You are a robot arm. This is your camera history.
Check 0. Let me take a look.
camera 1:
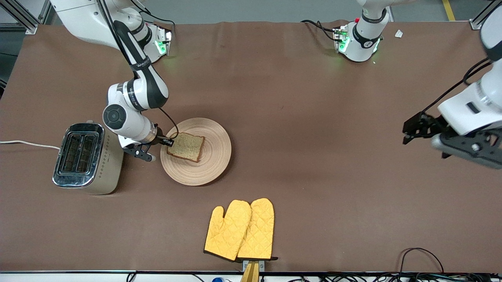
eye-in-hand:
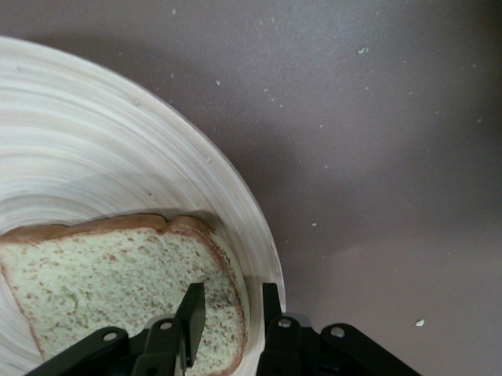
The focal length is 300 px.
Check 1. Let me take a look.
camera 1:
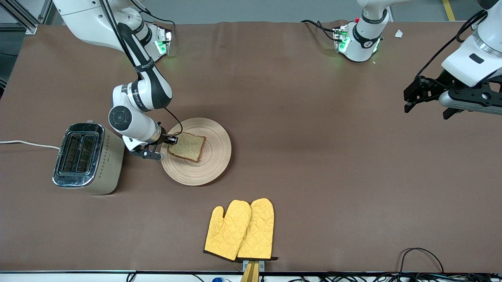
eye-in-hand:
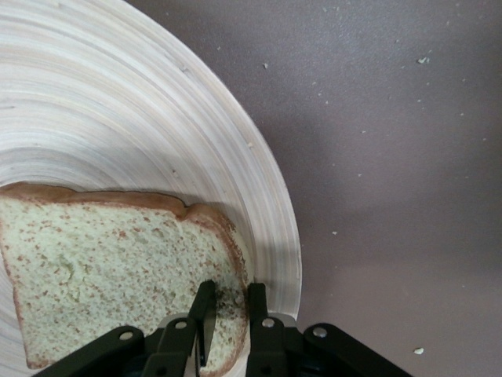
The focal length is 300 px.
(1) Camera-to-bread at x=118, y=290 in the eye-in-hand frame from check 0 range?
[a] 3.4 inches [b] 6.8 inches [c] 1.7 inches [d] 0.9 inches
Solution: b
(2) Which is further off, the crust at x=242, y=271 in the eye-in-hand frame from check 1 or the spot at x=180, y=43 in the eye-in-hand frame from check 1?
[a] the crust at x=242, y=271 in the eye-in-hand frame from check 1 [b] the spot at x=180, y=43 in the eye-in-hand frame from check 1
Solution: a
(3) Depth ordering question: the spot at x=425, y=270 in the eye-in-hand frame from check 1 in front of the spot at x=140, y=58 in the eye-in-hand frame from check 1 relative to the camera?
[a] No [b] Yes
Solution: a
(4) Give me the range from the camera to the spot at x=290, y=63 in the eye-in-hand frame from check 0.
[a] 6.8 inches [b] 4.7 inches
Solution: a
